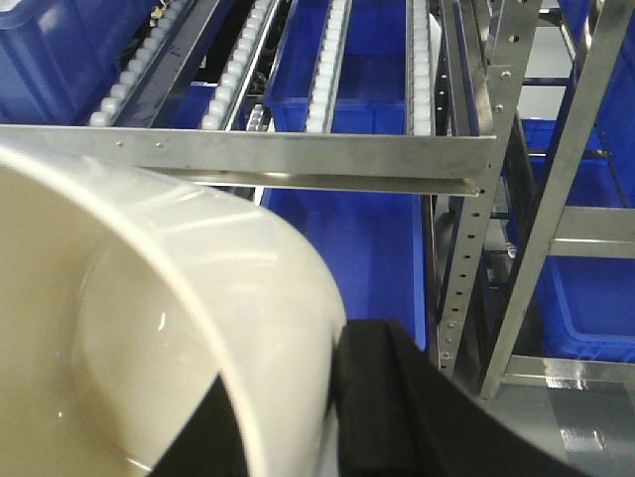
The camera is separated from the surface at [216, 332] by 73 millimeters.
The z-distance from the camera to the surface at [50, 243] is 142 millimeters.
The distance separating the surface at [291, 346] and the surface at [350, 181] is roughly 542 millimeters.
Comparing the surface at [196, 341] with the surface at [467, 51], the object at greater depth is the surface at [467, 51].
